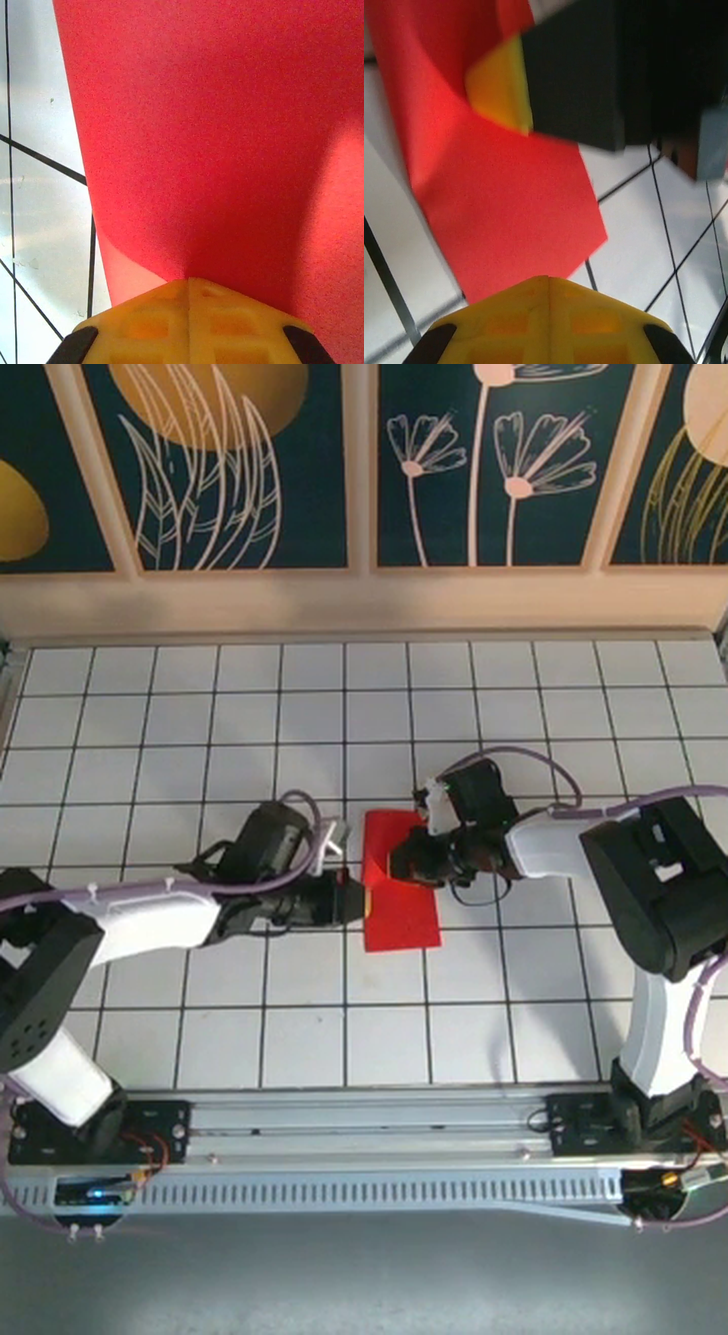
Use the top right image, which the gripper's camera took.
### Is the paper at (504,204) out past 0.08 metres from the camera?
yes

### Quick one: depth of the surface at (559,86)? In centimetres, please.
10.5 centimetres

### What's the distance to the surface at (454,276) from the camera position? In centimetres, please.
12.6 centimetres

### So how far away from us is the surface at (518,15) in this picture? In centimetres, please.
15.4 centimetres

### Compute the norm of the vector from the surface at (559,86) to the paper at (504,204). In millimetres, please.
64 millimetres

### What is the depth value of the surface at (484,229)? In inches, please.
5.4 inches

